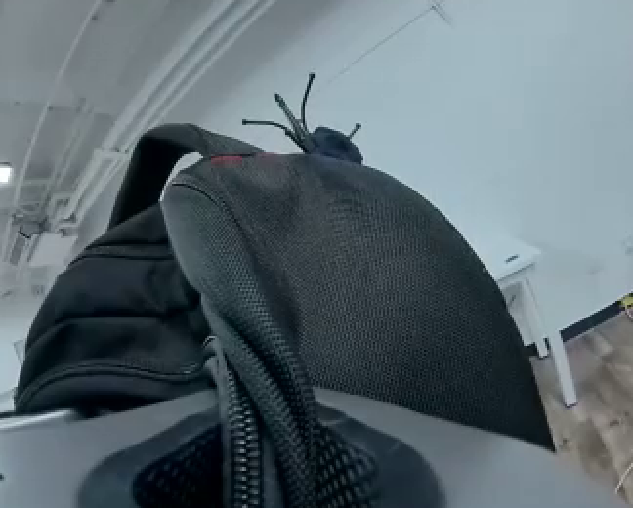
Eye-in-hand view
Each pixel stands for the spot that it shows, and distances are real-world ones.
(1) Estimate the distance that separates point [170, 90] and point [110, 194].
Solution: ~5.7 ft
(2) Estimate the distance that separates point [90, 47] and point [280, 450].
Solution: ~10.1 ft
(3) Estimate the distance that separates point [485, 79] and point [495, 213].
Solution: ~2.5 ft
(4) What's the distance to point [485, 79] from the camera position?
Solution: ~4.7 ft
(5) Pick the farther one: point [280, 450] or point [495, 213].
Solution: Point [495, 213]
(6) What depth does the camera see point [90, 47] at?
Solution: ~5.7 ft
